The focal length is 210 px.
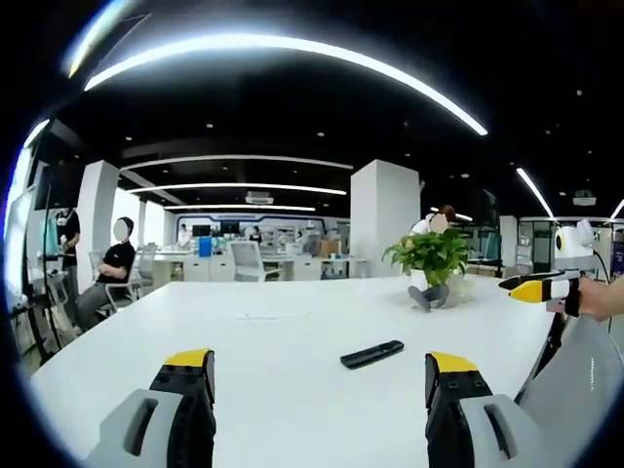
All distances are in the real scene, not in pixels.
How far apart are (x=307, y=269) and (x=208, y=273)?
1.35 meters

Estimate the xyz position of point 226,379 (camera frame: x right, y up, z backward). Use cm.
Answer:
(-16.1, -21.2, -26.7)

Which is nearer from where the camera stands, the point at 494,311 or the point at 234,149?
the point at 494,311

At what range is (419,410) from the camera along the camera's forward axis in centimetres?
19.9

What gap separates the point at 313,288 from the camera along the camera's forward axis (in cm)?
102.3

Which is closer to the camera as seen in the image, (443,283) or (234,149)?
(443,283)

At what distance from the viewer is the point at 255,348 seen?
15.38 inches

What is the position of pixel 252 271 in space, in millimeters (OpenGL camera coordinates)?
(-755, -206, -2092)

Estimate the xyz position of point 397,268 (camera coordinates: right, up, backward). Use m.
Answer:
(1.150, -0.257, -3.053)

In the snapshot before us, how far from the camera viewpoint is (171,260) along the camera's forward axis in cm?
219.4

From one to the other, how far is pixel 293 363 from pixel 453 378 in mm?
339

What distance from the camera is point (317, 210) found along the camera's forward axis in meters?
5.08

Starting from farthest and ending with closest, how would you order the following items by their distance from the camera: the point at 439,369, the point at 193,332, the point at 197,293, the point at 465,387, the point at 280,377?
1. the point at 197,293
2. the point at 193,332
3. the point at 280,377
4. the point at 439,369
5. the point at 465,387

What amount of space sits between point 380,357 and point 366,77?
2.17m

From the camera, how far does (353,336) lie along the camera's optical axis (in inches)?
18.54

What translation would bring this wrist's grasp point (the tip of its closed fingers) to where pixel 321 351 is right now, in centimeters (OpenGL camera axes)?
(-0.2, -15.8, -27.4)

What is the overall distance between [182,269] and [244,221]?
2.73 metres

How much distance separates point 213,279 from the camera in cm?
234.2

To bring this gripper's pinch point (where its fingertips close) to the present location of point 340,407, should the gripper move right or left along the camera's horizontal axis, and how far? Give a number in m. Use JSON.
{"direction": "right", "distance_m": 0.027}

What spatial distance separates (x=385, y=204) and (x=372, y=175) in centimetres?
55.4

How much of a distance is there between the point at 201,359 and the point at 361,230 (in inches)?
142.16

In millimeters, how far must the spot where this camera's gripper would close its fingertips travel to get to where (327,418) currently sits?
187

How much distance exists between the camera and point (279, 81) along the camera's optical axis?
1479 millimetres

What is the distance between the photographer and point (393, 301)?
0.77 m

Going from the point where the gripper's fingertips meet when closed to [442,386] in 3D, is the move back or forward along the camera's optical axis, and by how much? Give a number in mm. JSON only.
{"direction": "back", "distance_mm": 60}

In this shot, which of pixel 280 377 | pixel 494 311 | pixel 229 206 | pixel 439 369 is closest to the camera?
pixel 439 369

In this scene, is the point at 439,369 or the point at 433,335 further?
the point at 433,335
